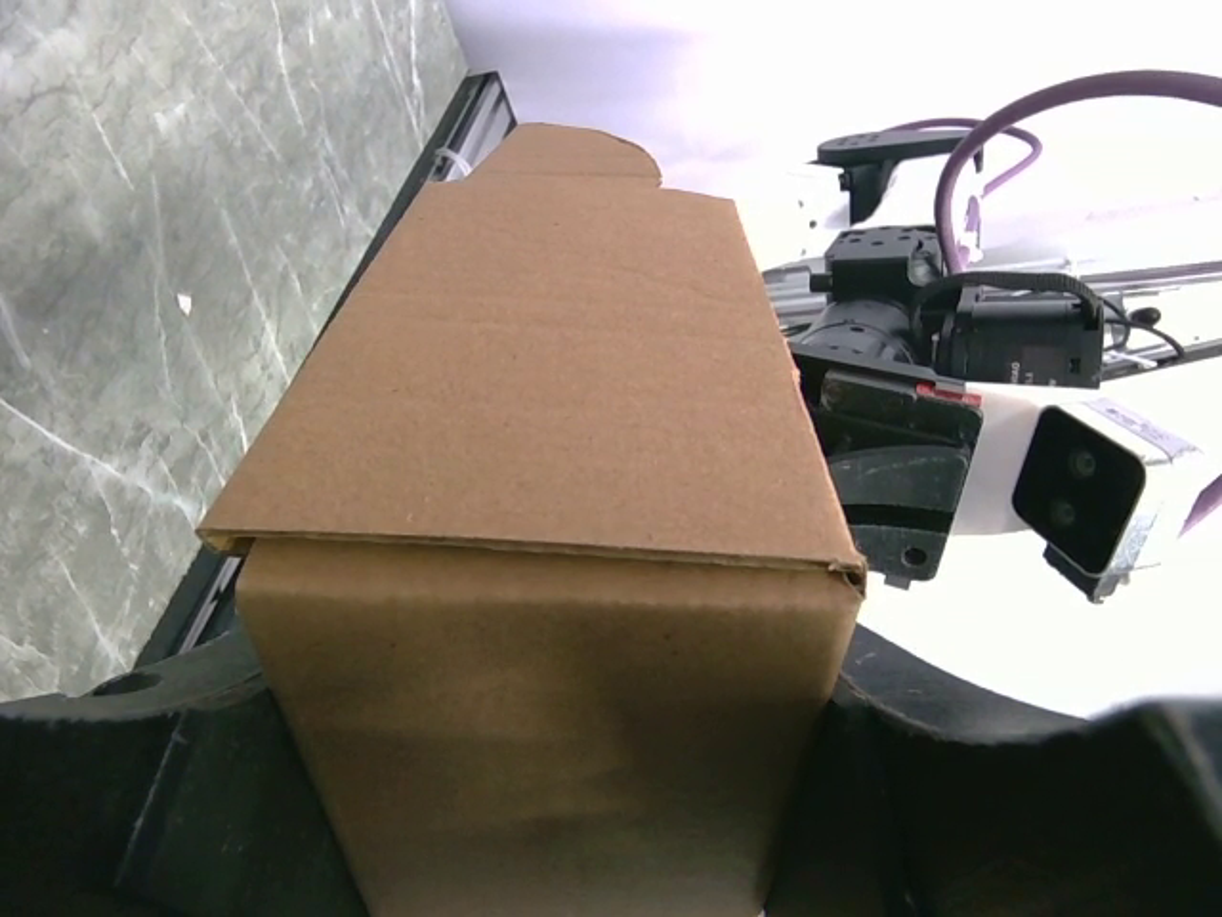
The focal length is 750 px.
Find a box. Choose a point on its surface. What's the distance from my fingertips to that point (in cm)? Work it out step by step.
Where the fingertips would meet: at (578, 552), depth ≈ 14.9 cm
Box: at (554, 574), depth ≈ 6.5 cm
Forward = object depth - fingertip depth = 6.5 - 14.9 = -8.4 cm
Right of the fingertips ≈ 0.1 cm
Down from the fingertips ≈ -0.8 cm
Distance = √(forward² + right² + down²) = √((-8.4)² + 0.1² + (-0.8)²) = 8.4 cm
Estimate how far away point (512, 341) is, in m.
0.09
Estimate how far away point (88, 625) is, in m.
0.28
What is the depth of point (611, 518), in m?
0.07
